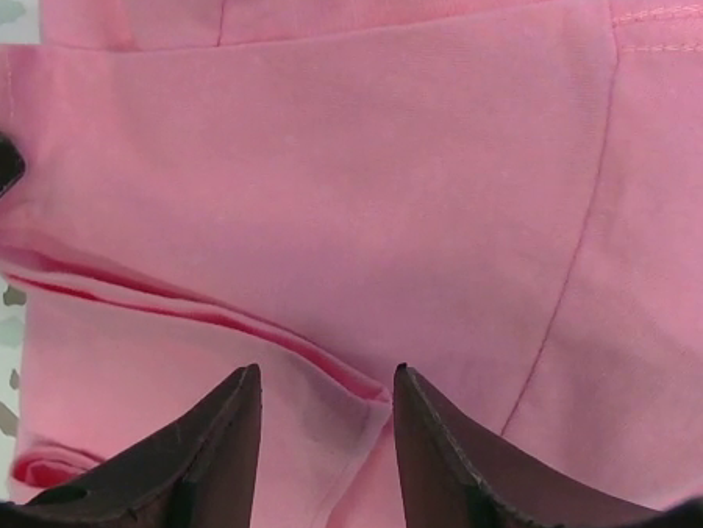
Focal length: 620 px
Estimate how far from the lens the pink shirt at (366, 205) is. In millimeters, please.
Approximately 168 millimeters

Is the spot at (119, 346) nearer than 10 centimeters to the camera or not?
No

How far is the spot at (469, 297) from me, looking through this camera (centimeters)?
Approximately 16.3 centimeters

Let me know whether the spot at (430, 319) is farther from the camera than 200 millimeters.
No

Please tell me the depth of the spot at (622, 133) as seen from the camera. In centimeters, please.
Approximately 14.0 centimeters

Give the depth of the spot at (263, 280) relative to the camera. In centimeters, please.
Approximately 17.9 centimeters

